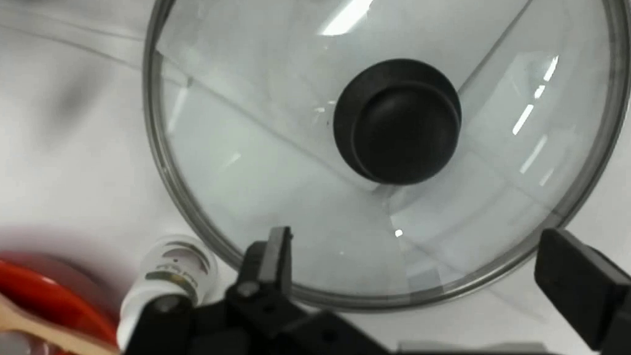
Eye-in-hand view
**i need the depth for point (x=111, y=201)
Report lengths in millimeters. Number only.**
270

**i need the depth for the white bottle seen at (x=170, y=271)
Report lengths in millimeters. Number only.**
239

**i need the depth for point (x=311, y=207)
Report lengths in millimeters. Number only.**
268

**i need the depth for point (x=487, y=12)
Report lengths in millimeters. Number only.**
228

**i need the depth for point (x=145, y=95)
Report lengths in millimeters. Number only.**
237

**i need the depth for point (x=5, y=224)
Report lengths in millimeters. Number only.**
275

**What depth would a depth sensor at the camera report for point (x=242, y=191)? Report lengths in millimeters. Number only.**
266

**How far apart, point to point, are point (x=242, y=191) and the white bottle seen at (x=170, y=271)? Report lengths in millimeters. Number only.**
60

